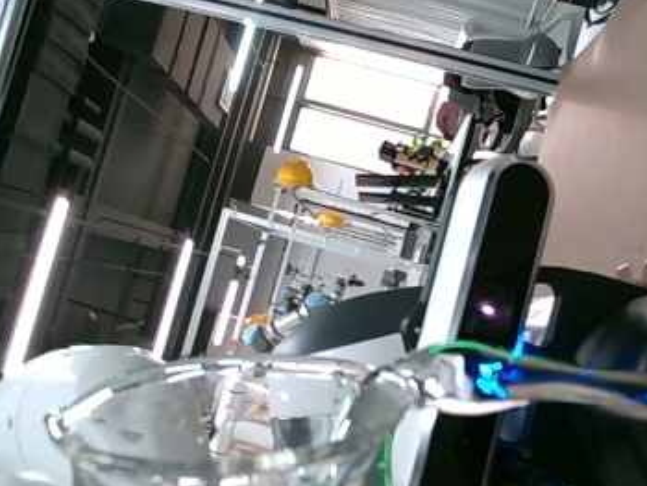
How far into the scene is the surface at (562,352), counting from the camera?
276 millimetres

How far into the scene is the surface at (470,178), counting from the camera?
256 millimetres

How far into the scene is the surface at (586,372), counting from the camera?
224 millimetres

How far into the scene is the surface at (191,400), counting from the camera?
127 millimetres

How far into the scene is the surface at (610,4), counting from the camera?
1175 millimetres

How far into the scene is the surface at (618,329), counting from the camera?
255 millimetres

